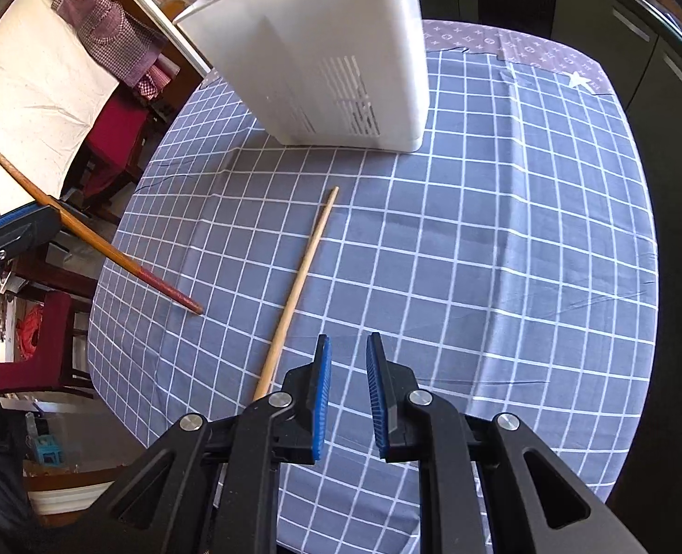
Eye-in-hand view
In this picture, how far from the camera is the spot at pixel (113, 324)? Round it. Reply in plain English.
Maybe 0.27 meters.
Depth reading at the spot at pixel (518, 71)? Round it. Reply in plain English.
About 0.20 meters.
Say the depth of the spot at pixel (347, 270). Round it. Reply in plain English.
That's 0.20 meters.
